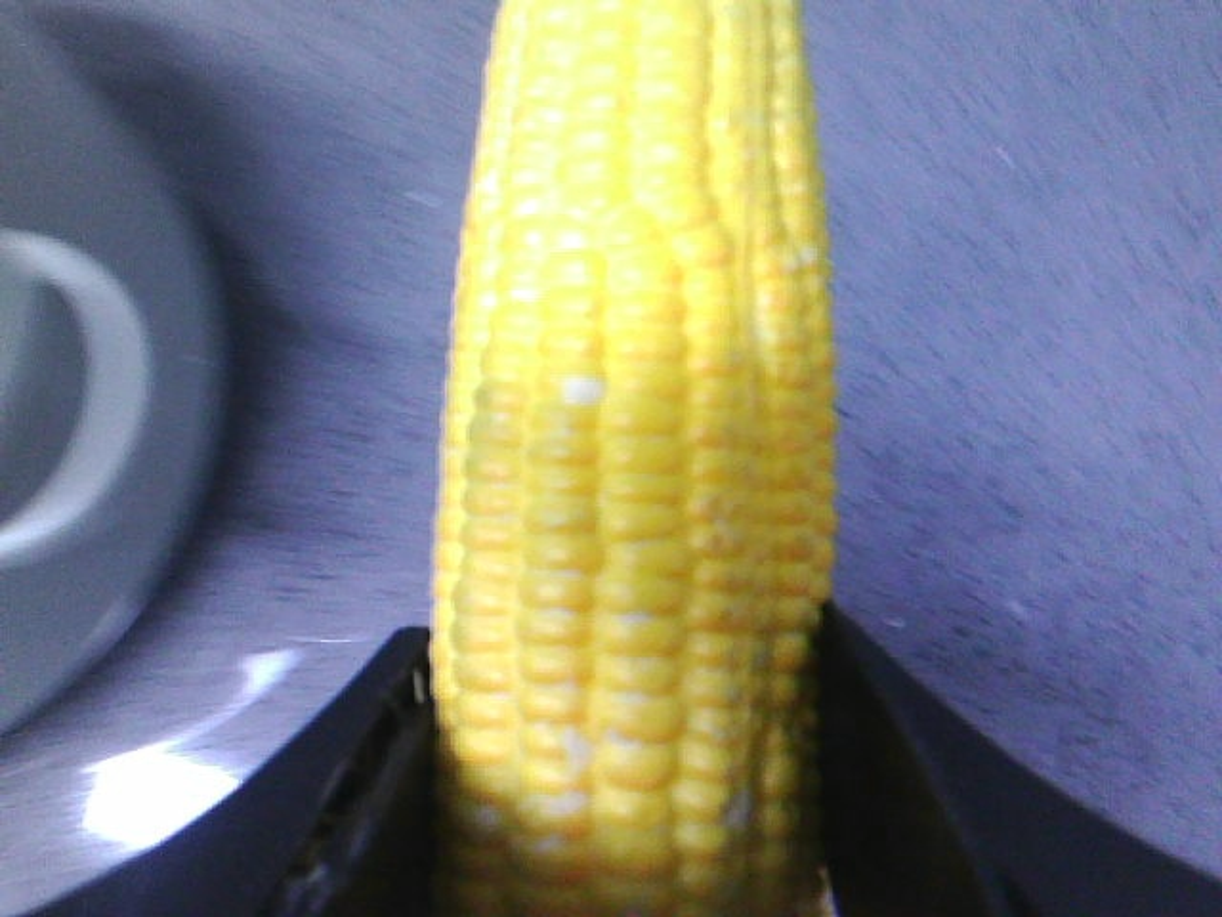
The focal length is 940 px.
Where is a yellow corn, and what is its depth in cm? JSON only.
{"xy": [634, 516], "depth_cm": 9.3}
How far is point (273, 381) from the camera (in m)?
0.325
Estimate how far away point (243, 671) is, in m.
0.300
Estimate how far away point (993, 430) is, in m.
0.318
